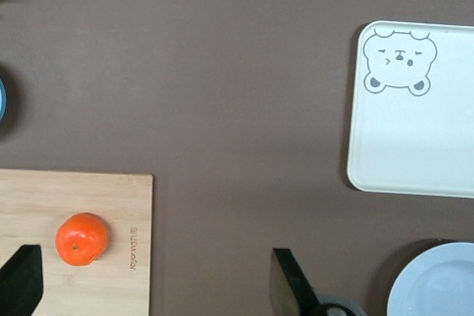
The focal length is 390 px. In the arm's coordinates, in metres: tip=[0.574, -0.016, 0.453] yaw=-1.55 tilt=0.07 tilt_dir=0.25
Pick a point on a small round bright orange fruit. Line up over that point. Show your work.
Small round bright orange fruit: at (83, 236)
Spot straight below the gripper: (180, 157)
Gap right in the picture ≈ -0.141 m
Gap up in the picture ≈ -0.104 m
Picture right, in the arm's axes = (cos(yaw), sin(yaw)) = (cos(-1.55), sin(-1.55)) = (0.021, -1.000)
Picture up, in the arm's axes = (-sin(yaw), cos(yaw)) = (1.000, 0.021)
Move = gap right × picture right + gap up × picture up = -0.141 × (0.021, -1.000) + (-0.104) × (1.000, 0.021) = (-0.107, 0.139) m
Goal = tip + move = (0.574, -0.016) + (-0.107, 0.139) = (0.467, 0.123) m
Length of the move = √((-0.107)² + 0.139²) = 0.175 m
Lined up before the move (within 0.02 m)? 0.175 ≥ 0.02, so no
